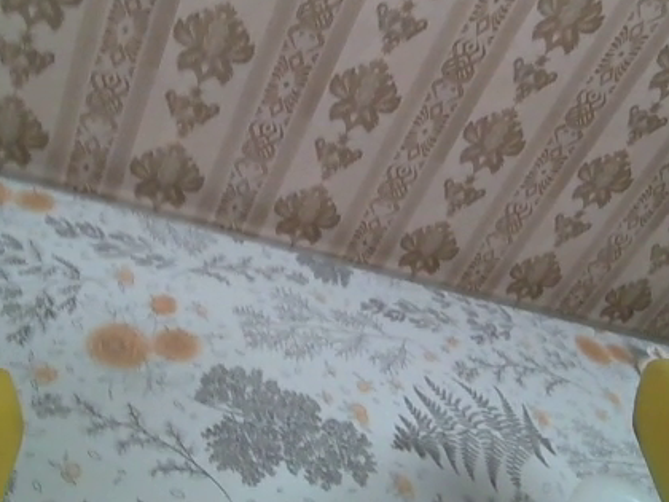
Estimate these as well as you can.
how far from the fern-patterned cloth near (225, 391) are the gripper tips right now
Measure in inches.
14.0in.
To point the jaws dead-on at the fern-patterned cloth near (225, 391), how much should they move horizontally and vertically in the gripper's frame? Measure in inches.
Left by 2.5in, down by 9.9in.
